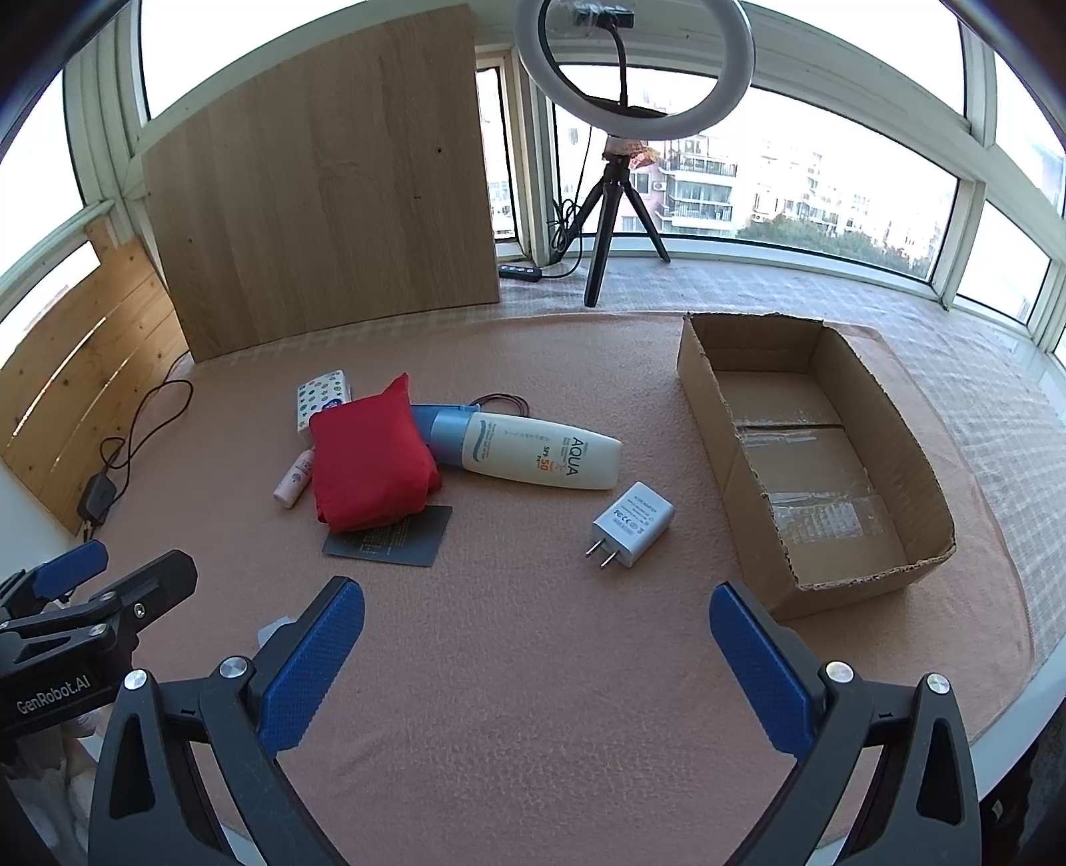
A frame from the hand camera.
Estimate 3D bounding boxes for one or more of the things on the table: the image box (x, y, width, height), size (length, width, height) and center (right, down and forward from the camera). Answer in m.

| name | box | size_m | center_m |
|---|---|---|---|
| white power adapter | [586, 482, 89, 86] | [0.059, 0.036, 0.022] | [0.064, 0.065, 0.262] |
| sunscreen bottle | [418, 408, 204, 82] | [0.149, 0.040, 0.035] | [-0.011, 0.016, 0.308] |

